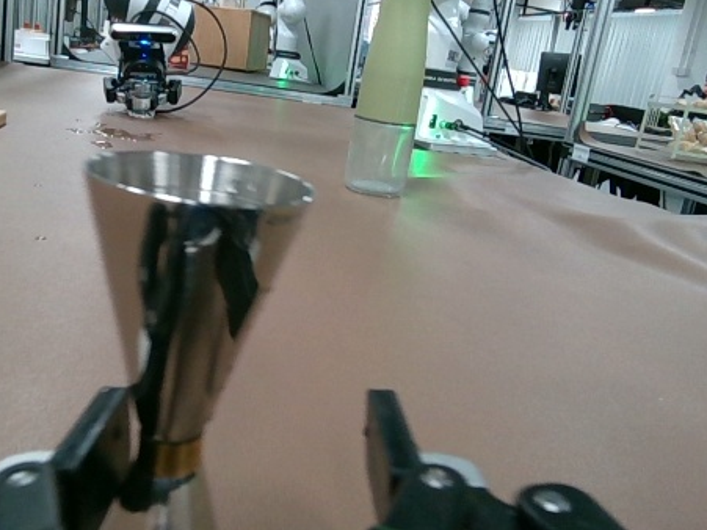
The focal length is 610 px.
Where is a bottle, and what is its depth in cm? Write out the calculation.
Pixel: (381, 146)
Opposite edges: (360, 83), (421, 94)
Span in pixels = √((421 - 360)² + (94 - 83)²) = 62 px
True span ≈ 6.8 cm
Distance from the camera = focal length × true span / span in pixels = 610 × 6.8 / 62 = 66.9 cm
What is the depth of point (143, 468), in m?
0.13
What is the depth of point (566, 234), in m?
0.63
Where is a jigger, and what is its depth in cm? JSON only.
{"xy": [196, 229], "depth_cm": 10.2}
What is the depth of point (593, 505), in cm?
10.3
